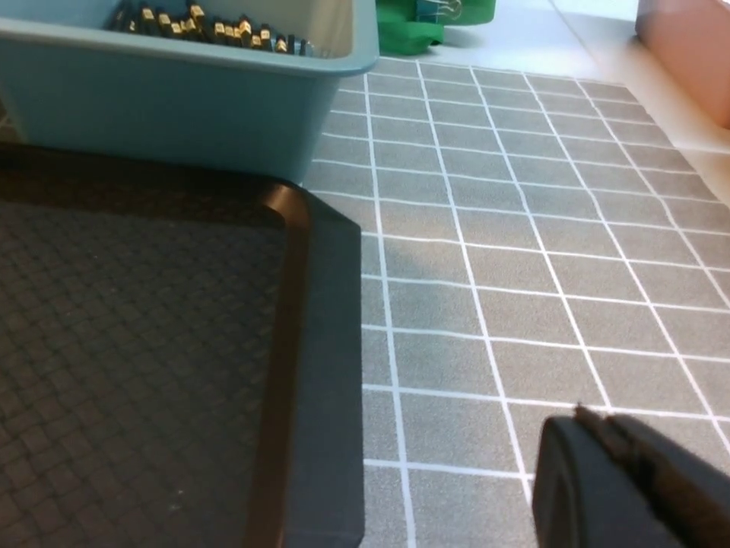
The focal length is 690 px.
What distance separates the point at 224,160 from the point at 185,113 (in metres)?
0.04

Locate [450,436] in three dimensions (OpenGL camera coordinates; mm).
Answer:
(36, -68, -290)

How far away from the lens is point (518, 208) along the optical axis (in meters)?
0.46

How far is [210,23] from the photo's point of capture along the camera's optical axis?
572mm

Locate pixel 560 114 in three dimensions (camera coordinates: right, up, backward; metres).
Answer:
(0.167, 0.137, -0.605)

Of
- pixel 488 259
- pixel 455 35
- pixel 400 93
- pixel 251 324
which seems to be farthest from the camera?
pixel 455 35

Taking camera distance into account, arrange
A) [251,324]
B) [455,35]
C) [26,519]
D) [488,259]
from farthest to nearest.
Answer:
[455,35] → [488,259] → [251,324] → [26,519]

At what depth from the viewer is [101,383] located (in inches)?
10.94

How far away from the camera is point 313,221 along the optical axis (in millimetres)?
354

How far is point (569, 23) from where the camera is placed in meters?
0.84

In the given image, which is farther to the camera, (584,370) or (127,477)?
(584,370)

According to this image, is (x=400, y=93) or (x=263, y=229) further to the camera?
(x=400, y=93)

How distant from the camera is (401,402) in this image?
30.2 centimetres

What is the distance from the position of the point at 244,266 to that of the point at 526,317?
15.0 centimetres

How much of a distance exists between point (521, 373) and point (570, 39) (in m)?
0.57

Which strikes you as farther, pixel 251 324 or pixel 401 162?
pixel 401 162

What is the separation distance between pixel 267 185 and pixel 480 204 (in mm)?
142

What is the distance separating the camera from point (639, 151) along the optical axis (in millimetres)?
567

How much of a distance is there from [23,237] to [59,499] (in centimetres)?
16.3

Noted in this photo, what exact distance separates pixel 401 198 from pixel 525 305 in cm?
11.6

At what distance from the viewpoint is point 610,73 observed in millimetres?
712

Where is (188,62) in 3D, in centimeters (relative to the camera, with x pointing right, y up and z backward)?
(-9.0, 10.8, -35.1)

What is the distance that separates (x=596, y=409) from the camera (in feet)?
1.04
